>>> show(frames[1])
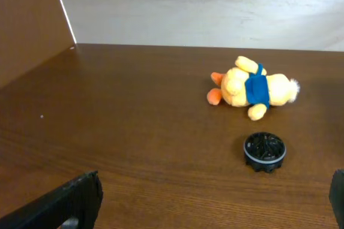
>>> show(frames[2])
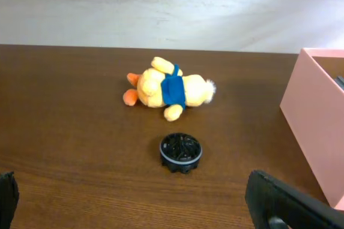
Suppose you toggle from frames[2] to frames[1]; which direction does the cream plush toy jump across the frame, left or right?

Right

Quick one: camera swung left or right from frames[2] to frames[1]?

Left

